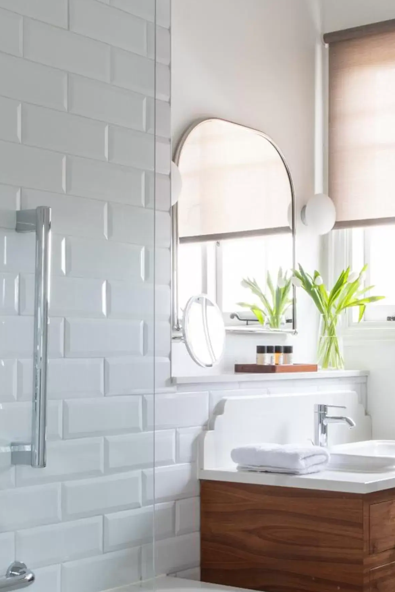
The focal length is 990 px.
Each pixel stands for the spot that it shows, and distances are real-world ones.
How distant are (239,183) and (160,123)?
55 cm

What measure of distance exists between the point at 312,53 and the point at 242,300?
1.12 meters

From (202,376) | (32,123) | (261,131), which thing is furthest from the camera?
(261,131)

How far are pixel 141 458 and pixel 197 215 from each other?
1371mm

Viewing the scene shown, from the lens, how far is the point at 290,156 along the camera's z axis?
3664 millimetres

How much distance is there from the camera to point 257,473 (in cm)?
279

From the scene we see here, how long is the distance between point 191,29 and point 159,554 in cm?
164

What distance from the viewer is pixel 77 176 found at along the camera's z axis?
1791 millimetres

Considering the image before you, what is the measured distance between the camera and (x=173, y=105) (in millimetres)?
3074

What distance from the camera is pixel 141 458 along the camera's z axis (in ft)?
6.09

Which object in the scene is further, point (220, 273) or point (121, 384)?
point (220, 273)

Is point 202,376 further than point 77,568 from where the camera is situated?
Yes

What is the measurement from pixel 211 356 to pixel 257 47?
1.16 m

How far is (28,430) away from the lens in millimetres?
1706

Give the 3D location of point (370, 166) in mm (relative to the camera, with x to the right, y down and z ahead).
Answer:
(652, -487, 3722)

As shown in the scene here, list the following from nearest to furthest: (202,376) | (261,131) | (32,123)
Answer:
(32,123)
(202,376)
(261,131)

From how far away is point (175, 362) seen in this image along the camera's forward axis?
2993 mm

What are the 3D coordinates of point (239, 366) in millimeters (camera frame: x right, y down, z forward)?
(139, 231, 3228)

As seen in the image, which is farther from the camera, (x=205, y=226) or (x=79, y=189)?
(x=205, y=226)

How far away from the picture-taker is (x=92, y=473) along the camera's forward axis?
1.78 m

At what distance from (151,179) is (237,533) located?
4.24 ft

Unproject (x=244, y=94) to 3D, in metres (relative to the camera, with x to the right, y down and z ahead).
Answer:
(0.16, -0.69, 3.43)

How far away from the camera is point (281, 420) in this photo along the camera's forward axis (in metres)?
3.20
